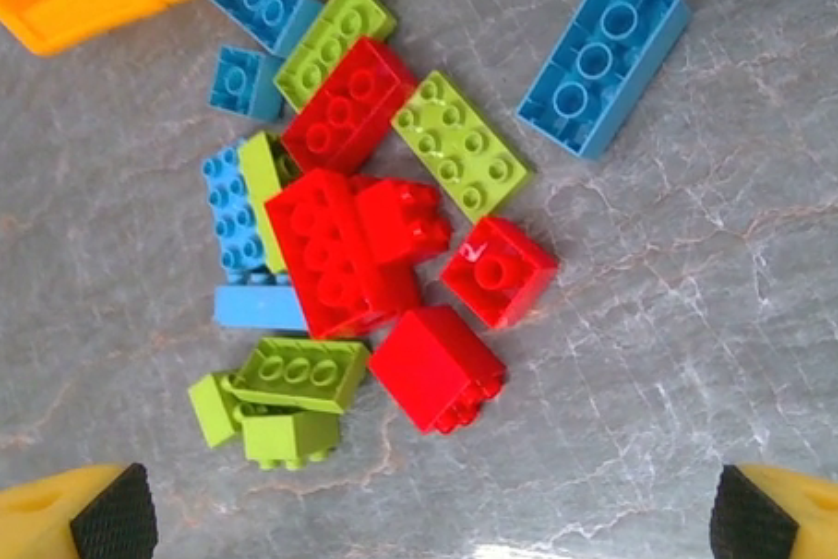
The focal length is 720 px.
distance from fingertips to the blue brick near (x=628, y=24) (mm) ... 214
